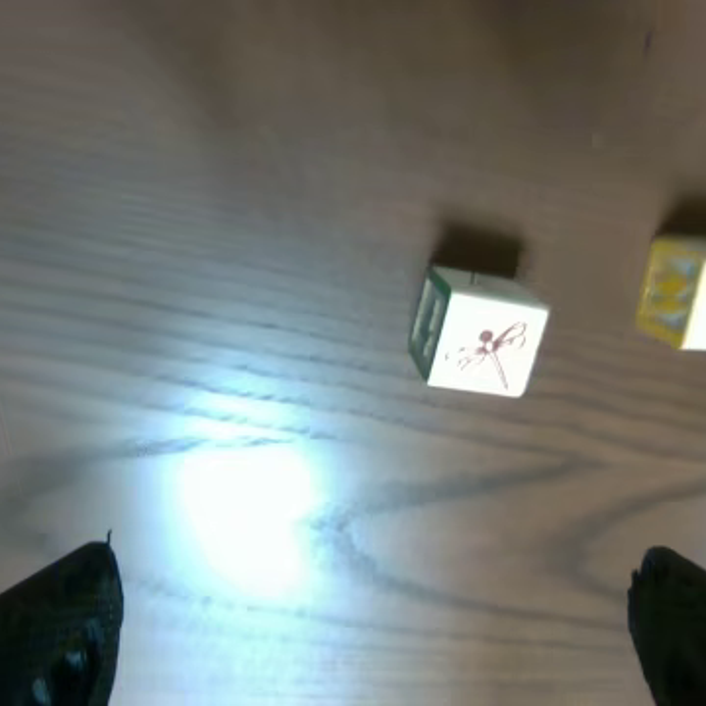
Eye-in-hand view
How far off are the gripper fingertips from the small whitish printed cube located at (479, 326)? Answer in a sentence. Right now, the small whitish printed cube located at (479, 326) is 0.095 m from the gripper tips.
